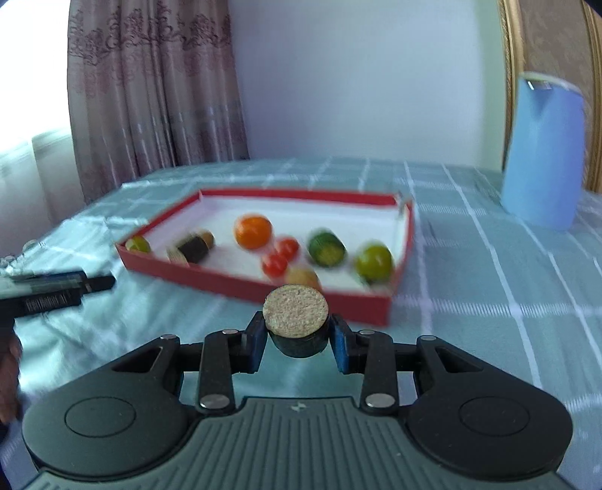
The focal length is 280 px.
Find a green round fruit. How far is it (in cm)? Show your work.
Position in the image: (375, 259)
Edge pixels: (354, 264), (393, 260)
Size in pixels = sqrt((393 - 354)^2 + (264 - 260)^2) = 39 px
Real size ≈ 3.4 cm
Depth = focal length * real size / size in pixels = 280 * 3.4 / 39 = 24.4 cm
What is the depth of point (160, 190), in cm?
58.9
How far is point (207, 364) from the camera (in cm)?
7.2
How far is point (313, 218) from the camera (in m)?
0.368
